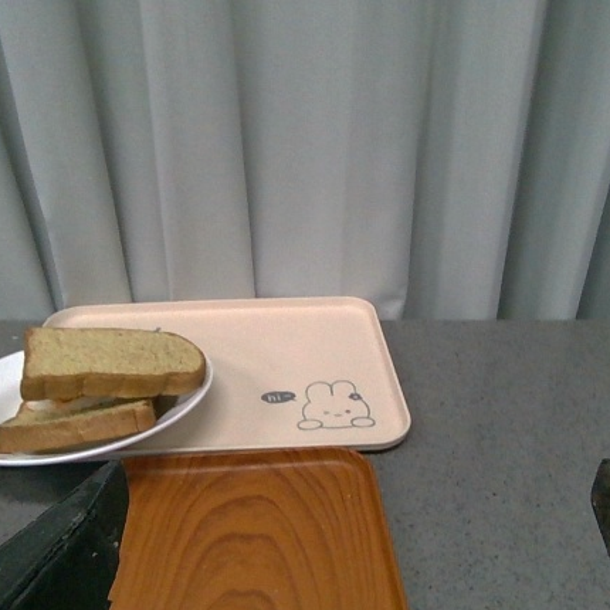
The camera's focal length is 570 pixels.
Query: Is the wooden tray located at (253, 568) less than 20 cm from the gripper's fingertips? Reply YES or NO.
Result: NO
